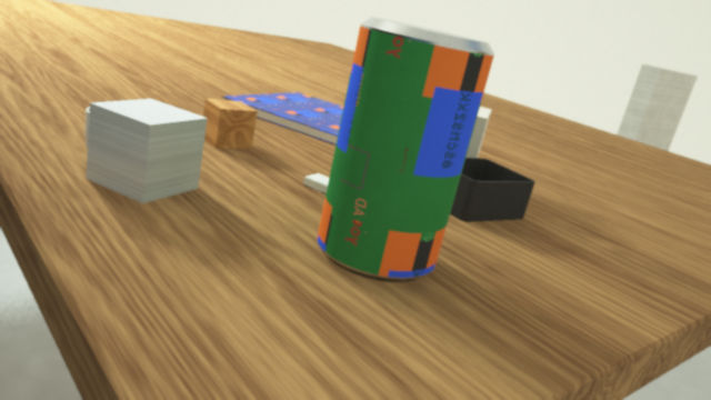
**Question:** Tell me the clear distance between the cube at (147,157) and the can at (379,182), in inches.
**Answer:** About 3.5 in.

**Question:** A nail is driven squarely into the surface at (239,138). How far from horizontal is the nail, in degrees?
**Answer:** About 0 degrees.

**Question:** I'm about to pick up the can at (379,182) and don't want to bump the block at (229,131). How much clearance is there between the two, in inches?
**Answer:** About 6.2 in.

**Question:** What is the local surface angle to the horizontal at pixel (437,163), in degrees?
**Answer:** About 90 degrees.

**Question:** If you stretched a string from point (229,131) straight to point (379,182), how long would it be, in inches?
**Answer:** About 8.4 in.

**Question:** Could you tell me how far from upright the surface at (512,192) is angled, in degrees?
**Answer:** About 0 degrees.

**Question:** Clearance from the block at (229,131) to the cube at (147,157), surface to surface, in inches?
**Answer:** About 3.2 in.

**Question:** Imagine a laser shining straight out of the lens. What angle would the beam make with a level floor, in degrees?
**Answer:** About 19 degrees.

